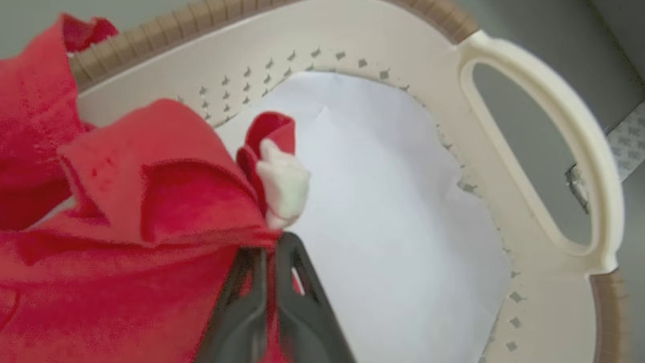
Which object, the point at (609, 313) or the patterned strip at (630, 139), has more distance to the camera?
patterned strip at (630, 139)
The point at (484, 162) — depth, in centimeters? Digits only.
21.0
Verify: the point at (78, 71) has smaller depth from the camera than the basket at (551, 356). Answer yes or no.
yes
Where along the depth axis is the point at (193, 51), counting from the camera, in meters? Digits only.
0.164
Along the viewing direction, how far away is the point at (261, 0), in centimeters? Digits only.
16.4
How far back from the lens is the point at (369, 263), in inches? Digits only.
9.7
